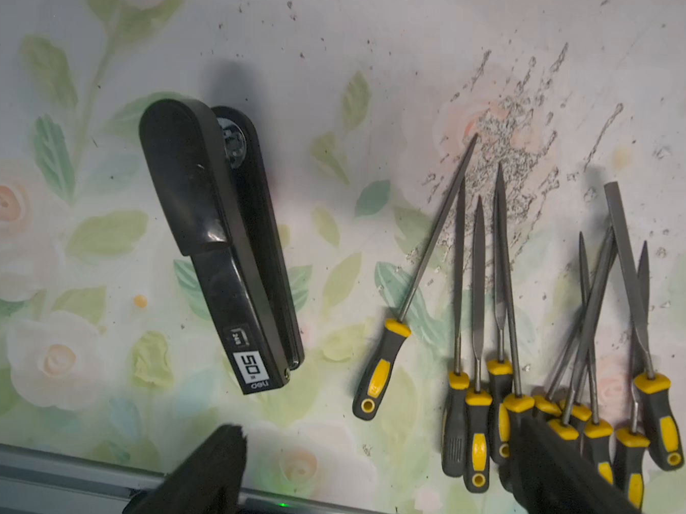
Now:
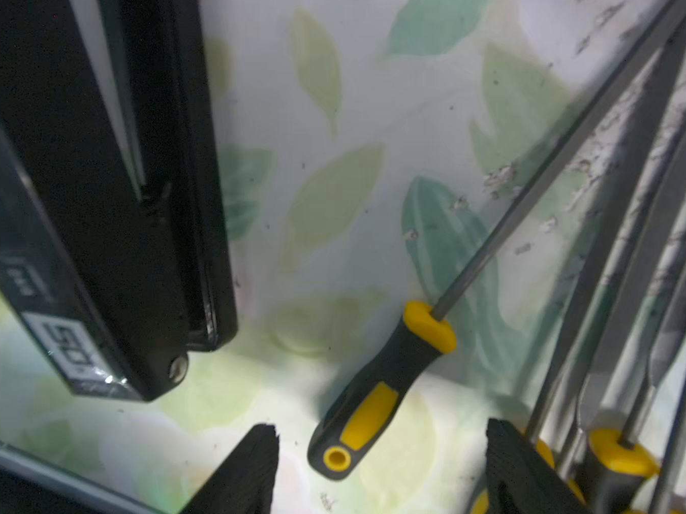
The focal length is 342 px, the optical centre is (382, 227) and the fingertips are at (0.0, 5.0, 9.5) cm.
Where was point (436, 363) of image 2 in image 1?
[405, 344]
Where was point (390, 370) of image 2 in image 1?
[384, 353]
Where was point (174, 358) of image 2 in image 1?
[285, 370]
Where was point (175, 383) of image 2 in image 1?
[287, 381]
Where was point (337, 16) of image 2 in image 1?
[332, 207]
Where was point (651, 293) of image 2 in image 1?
[487, 289]
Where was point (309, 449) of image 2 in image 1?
[353, 406]
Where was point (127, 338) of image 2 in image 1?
[273, 356]
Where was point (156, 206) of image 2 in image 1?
[269, 300]
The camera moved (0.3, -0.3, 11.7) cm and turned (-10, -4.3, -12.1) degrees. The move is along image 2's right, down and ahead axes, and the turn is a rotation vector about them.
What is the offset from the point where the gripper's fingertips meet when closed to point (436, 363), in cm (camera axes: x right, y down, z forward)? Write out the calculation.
In image 1: (405, 344)
Lens distortion: small
With the camera's turn undone = (405, 344) rotated by (10, 4.3, 12.1) degrees = (411, 286)
Disparity in y = 286 − 363 = -77 px
Pixels from centre = 286 − 227 = 59 px
Depth = (focal length × move down − pixels from centre × move ahead) ÷ disparity = (342 × (-0.3) − 59 × 11.7) ÷ (-77) = (-102.6 − 690.3) ÷ (-77) = -792.9 ÷ (-77) = 10.3 cm
Right of the camera ≈ 1.6 cm
Down from the camera ≈ 3.8 cm
Offset = (right, down, depth) − fingertips = (1.6, 3.8, 10.3) − (0.0, 5.0, 9.5) = (1.6, -1.2, 0.8) cm
Would the fingertips close on that exact spot? maybe
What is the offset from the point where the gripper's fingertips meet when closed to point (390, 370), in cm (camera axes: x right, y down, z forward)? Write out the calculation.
In image 1: (384, 353)
Lens distortion: small
With the camera's turn undone = (384, 353) rotated by (10, 4.3, 12.1) degrees = (390, 290)
Disparity in y = 290 − 370 = -80 px
Pixels from centre = 290 − 227 = 63 px
Depth = (focal length × move down − pixels from centre × move ahead) ÷ disparity = (342 × (-0.3) − 63 × 11.7) ÷ (-80) = (-102.6 − 737.1) ÷ (-80) = -839.7 ÷ (-80) = 10.5 cm
Right of the camera ≈ 0.2 cm
Down from the camera ≈ 4.1 cm
Offset = (right, down, depth) − fingertips = (0.2, 4.1, 10.5) − (0.0, 5.0, 9.5) = (0.2, -0.9, 1.0) cm
Would the fingertips close on that exact spot? maybe
